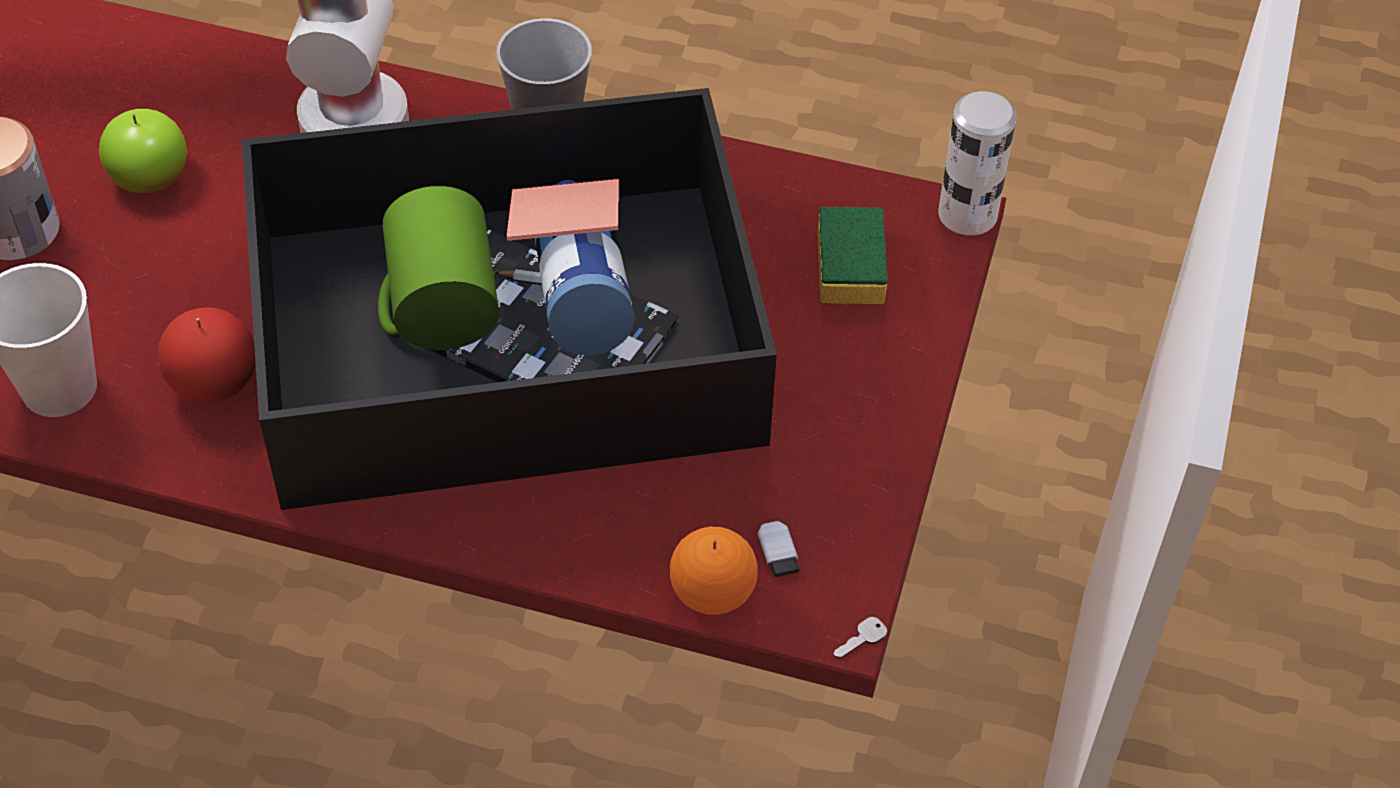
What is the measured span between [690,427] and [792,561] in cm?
13.8

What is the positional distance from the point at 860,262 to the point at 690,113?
0.197 m

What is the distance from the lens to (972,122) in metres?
1.805

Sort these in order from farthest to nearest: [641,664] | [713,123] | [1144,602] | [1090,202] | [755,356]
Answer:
1. [1090,202]
2. [641,664]
3. [713,123]
4. [755,356]
5. [1144,602]

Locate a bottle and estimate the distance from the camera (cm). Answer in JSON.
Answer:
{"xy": [585, 290], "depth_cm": 169.9}

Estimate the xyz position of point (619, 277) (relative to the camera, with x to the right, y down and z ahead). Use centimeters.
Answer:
(-6.5, -9.4, 172.5)

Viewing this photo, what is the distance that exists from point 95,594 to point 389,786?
0.418 m

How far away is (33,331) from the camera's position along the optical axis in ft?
5.795

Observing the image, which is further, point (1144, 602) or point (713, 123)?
point (713, 123)

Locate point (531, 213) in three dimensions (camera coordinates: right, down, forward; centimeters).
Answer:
(-14.0, -15.0, 177.8)

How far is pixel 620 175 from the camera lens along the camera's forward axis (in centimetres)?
190.1

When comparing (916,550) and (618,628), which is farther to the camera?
(916,550)

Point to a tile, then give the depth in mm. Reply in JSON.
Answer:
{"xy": [564, 210], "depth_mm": 1777}

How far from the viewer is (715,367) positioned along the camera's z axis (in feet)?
5.458

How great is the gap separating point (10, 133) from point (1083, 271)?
1.388 m

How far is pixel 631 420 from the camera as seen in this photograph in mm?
1699

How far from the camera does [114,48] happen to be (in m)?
2.033

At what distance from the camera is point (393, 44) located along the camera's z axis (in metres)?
2.921

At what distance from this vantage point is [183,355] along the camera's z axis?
5.650 feet
